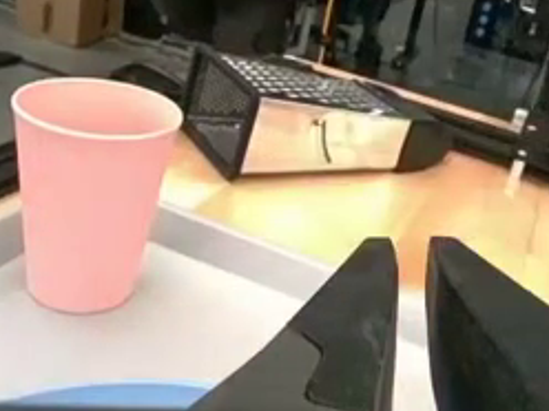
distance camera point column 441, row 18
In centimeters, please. Around 343.8 cm.
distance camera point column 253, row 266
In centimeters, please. Around 45.4 cm.
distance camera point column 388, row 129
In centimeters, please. Around 63.0 cm.
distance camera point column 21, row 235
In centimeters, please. Around 42.2 cm.
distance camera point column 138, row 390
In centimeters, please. Around 30.3 cm.
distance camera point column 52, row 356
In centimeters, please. Around 35.7 cm.
